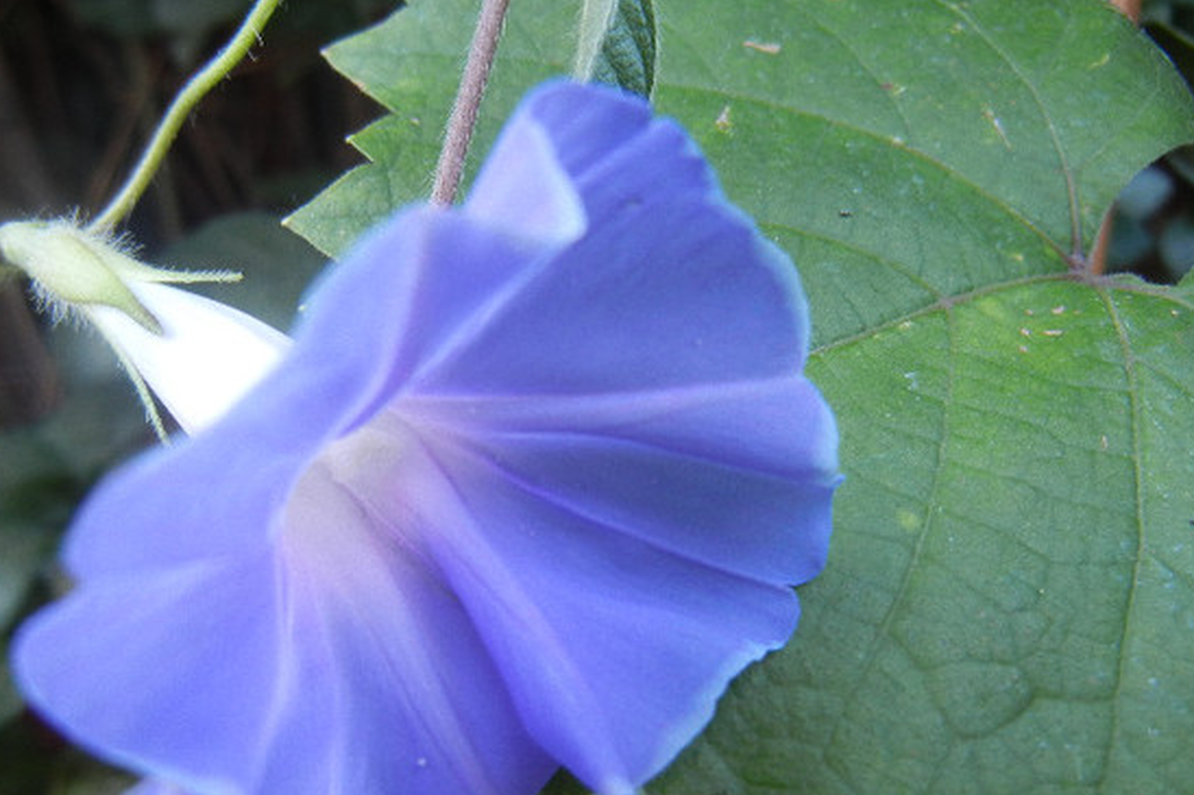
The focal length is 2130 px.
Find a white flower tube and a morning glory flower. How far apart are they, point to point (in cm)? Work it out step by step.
White flower tube: pixel (149, 319), depth ≈ 17.2 cm
Morning glory flower: pixel (439, 541), depth ≈ 17.0 cm
Offset across the image ≈ 3.0 cm
Depth offset = 17.2 − 17.0 = 0.2 cm
Distance = √(offset across the image² + depth offset²) = √(3.0² + 0.2²) = 3.0 cm
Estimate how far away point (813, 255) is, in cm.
19.9
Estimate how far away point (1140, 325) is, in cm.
20.1
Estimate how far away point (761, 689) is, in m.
0.183
